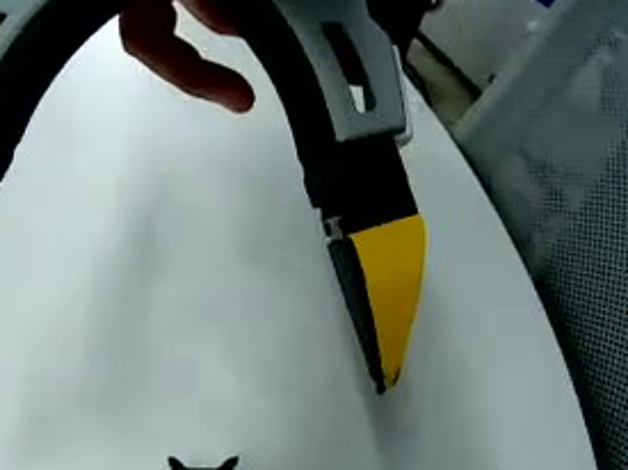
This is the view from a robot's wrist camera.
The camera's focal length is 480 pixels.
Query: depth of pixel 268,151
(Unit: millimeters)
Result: 317 millimeters
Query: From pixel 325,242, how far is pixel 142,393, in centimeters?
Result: 12.7 centimeters
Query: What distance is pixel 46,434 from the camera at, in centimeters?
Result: 15.9 centimeters
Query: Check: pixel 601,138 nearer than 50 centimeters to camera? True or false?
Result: true
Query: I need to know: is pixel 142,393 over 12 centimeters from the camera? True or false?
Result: true
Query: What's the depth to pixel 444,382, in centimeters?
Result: 21.2 centimeters
